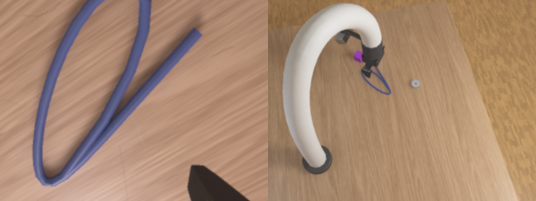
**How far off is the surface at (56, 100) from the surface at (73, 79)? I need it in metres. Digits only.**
0.017

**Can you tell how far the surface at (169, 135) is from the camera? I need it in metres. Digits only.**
0.244

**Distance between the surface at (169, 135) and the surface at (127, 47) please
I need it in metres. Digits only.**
0.065

